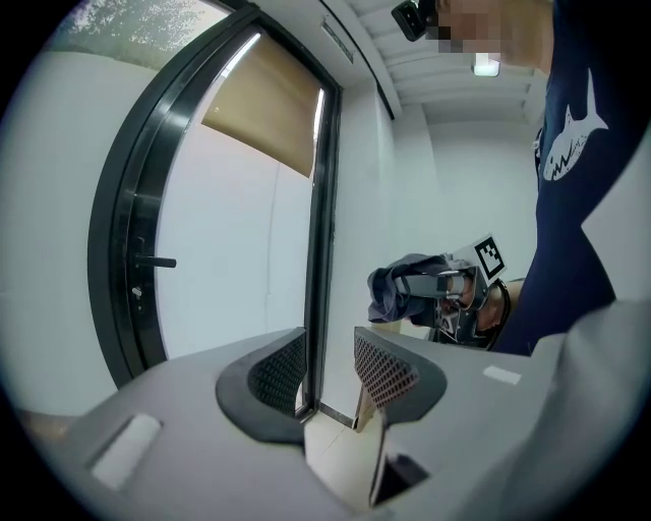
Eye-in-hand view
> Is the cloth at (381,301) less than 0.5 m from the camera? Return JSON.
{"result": true}
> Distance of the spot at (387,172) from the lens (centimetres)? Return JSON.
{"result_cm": 89.5}
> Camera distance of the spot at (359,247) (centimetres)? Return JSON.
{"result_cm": 87.2}
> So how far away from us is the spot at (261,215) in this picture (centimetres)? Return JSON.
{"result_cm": 60.8}
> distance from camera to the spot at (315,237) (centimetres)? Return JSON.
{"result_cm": 89.3}
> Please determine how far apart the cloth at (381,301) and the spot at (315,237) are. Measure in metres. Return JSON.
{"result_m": 0.739}
